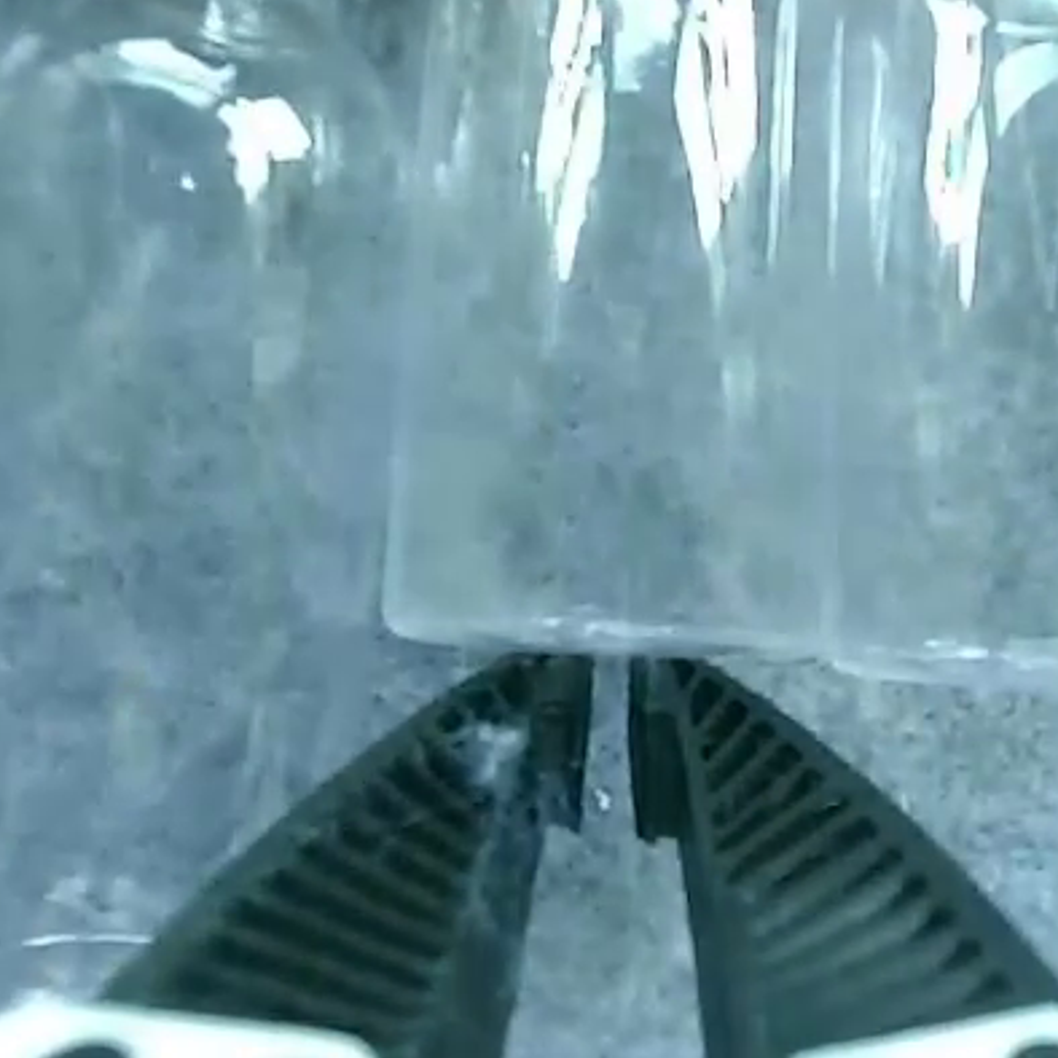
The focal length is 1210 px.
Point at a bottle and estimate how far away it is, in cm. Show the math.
Location: (610, 331)
Endpoints: (411, 222), (822, 227)
Apparent span = sqrt((822 - 411)^2 + (227 - 222)^2) = 411 px
Physical span: about 4.8 cm
Distance = focal length * physical span / apparent span = 1210 * 4.8 / 411 = 14.1 cm
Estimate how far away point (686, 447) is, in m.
0.14
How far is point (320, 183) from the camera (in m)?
0.14
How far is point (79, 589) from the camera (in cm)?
13.1
